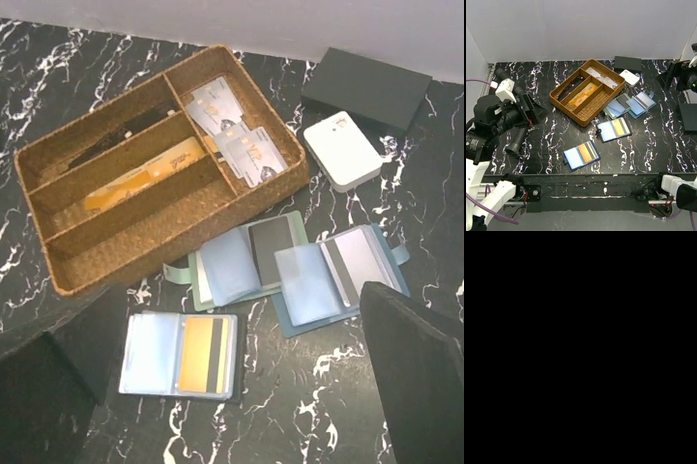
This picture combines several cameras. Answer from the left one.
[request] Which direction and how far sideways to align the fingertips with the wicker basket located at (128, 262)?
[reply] left 0.138 m
